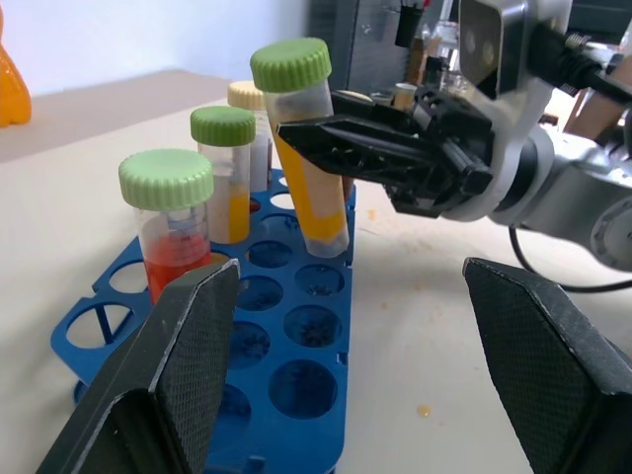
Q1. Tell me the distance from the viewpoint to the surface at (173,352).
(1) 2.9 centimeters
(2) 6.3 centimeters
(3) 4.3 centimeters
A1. 2

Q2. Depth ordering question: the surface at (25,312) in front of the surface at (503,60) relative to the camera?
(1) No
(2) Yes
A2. 1

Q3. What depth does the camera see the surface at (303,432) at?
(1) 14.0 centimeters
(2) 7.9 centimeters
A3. 1

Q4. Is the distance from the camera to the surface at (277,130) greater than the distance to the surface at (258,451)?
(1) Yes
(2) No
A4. 1

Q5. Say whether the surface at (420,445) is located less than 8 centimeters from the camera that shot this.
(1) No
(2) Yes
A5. 1

